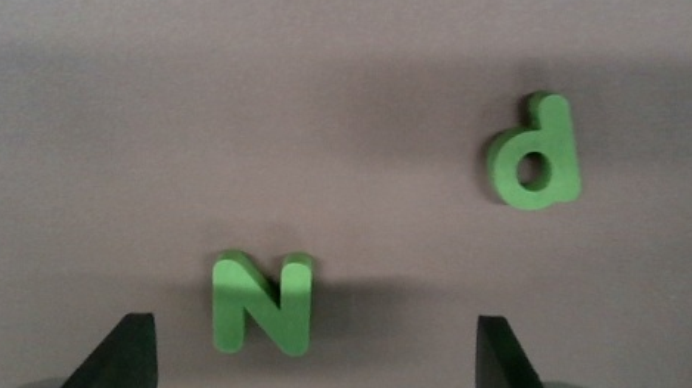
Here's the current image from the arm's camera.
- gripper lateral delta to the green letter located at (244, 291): 2.2 cm to the left
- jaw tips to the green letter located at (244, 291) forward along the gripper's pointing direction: 0.8 cm
